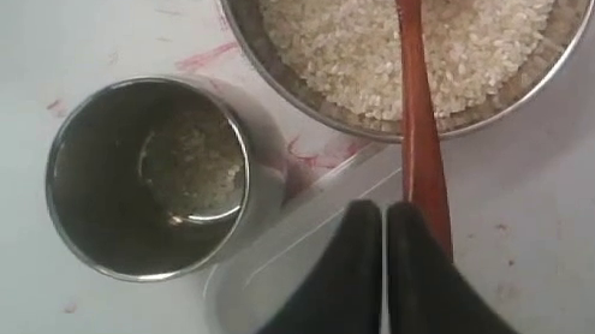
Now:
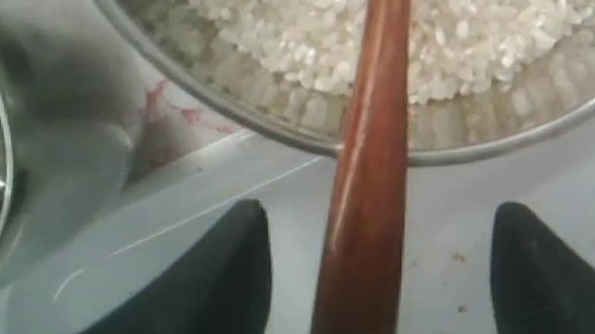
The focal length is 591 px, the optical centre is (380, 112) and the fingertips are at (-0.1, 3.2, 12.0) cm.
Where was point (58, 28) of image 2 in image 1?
[240, 112]
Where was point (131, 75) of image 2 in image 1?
[278, 137]
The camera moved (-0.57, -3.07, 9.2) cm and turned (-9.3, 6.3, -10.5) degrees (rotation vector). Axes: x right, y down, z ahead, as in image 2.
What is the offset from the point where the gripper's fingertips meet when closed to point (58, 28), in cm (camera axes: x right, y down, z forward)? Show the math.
In image 1: (240, 112)
Lens distortion: small
With the camera's turn undone = (240, 112) rotated by (9.3, -6.3, 10.5) degrees = (178, -19)
Disparity in x = 178 - 58 = 120 px
Pixels from centre = 178 - 380 = -202 px
Depth = (focal length * move right - pixels from centre * move ahead) / disparity = (591 * (-0.57) - (-202) * 9.2) / 120 = (-336.87 - (-1858.4)) / 120 = 1521.53 / 120 = 12.7 cm
Right of the camera = (x - centre x) * depth / focal length = (58 - 380) * 12.7 / 591 = -6.9 cm
Down from the camera = (y - centre y) * depth / focal length = (28 - 112) * 12.7 / 591 = -1.8 cm
Offset = (right, down, depth) - fingertips = (-6.9, -1.8, 12.7) - (-0.1, 3.2, 12.0) = (-6.8, -5.0, 0.7) cm
Would the fingertips close on that exact spot? no
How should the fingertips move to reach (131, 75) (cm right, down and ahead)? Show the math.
In image 1: (278, 137)
Lens distortion: small
With the camera's turn undone = (278, 137) rotated by (9.3, -6.3, 10.5) degrees = (214, 15)
Disparity in x = 214 - 131 = 83 px
Pixels from centre = 214 - 380 = -166 px
Depth = (focal length * move right - pixels from centre * move ahead) / disparity = (591 * (-0.57) - (-166) * 9.2) / 83 = (-336.87 - (-1527.2)) / 83 = 1190.33 / 83 = 14.3 cm
Right of the camera = (x - centre x) * depth / focal length = (131 - 380) * 14.3 / 591 = -6.0 cm
Down from the camera = (y - centre y) * depth / focal length = (75 - 112) * 14.3 / 591 = -0.9 cm
Offset = (right, down, depth) - fingertips = (-6.0, -0.9, 14.3) - (-0.1, 3.2, 12.0) = (-5.9, -4.1, 2.3) cm
Would the fingertips close on that exact spot? no
